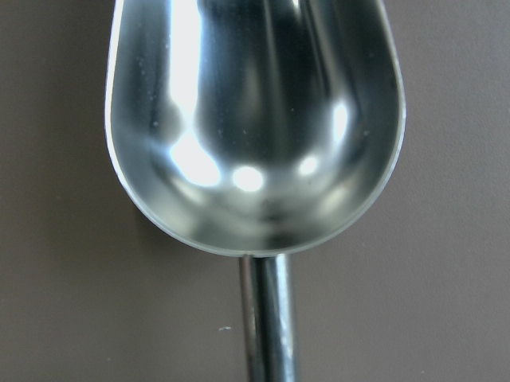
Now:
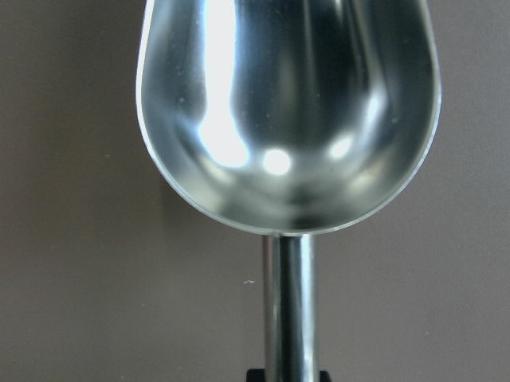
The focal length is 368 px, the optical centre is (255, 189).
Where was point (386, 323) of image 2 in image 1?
[377, 363]
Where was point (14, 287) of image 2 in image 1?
out of view
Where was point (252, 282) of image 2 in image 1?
[228, 327]
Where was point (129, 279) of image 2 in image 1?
[92, 331]
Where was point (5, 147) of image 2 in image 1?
out of view
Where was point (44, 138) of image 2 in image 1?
out of view
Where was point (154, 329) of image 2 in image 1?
out of view
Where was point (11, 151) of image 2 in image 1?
out of view
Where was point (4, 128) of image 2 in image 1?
out of view
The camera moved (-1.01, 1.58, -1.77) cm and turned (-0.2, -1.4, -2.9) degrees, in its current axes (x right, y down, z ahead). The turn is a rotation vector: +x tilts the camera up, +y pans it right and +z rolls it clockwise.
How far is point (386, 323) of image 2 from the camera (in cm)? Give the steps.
In image 1: (377, 363)
Lens distortion: small
Without the rotation = (377, 363) rotated by (0.2, 1.4, 2.9) degrees = (378, 369)
Shift in y = 369 − 323 = 46 px
Pixels from centre = 369 − 189 = 180 px
Depth = (focal length × move down − pixels from centre × move ahead) ÷ shift = (368 × 1.58 − 180 × (-1.77)) ÷ 46 = (581.44 − (-318.6)) ÷ 46 = 900.04 ÷ 46 = 19.6 cm
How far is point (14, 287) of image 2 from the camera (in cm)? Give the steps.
In image 1: out of view, so can't triangulate
Depth by eye ≈ 20.1 cm
